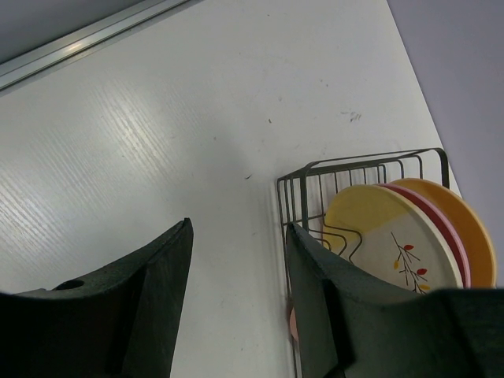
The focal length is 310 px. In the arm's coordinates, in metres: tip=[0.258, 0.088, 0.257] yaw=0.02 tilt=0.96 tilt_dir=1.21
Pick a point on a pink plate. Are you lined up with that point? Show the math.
Pink plate: pixel (438, 218)
Going straight down, the gripper lands at: (150, 202)
Offset right in the image ≈ 0.263 m
Offset up in the image ≈ -0.012 m
Image right, in the arm's axes = (cos(yaw), sin(yaw)) = (cos(0.02), sin(0.02)) = (1.000, 0.020)
Image up, in the arm's axes = (-sin(yaw), cos(yaw)) = (-0.020, 1.000)
Move = offset right × image right + offset up × image up = 0.263 × (1.000, 0.020) + (-0.012) × (-0.020, 1.000) = (0.263, -0.007) m
Target = tip + move = (0.258, 0.088) + (0.263, -0.007) = (0.521, 0.081) m
Length of the move = √(0.263² + (-0.007)²) = 0.263 m
Lined up (within 0.02 m)? 0.263 ≥ 0.02, so no
